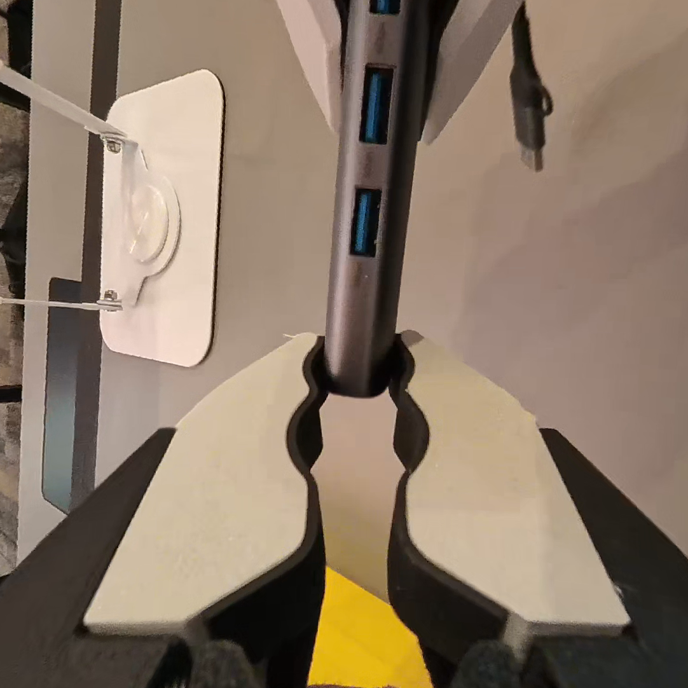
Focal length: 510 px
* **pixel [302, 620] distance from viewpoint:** 7.3 centimeters
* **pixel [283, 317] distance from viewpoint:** 35.9 centimeters
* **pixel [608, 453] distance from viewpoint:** 22.8 centimeters
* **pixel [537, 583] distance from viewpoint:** 6.4 centimeters
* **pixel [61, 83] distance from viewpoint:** 55.9 centimeters
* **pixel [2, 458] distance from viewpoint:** 245.6 centimeters
